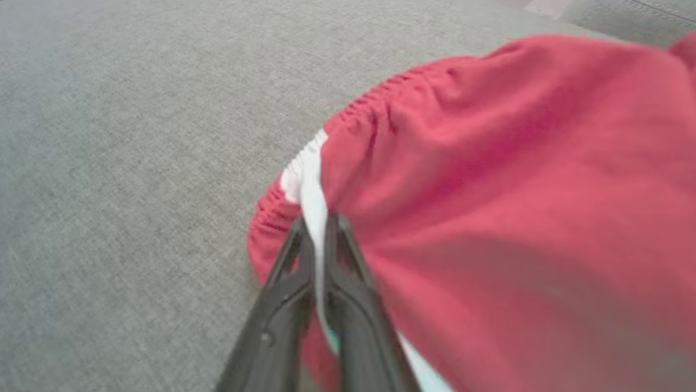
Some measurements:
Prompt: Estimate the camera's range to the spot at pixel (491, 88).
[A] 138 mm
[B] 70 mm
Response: [A] 138 mm

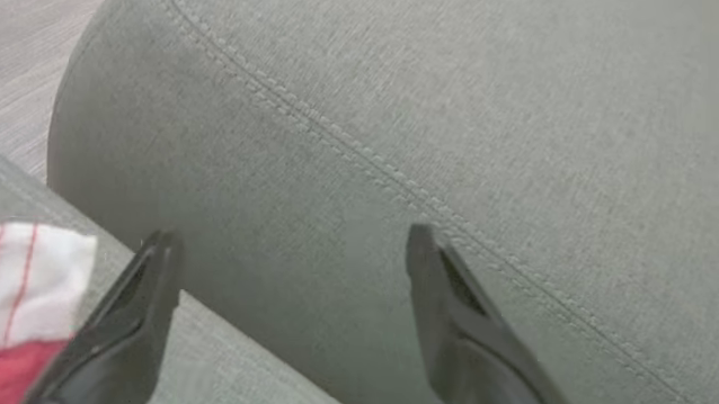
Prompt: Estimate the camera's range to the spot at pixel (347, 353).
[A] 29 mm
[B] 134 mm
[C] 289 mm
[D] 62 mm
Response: [C] 289 mm

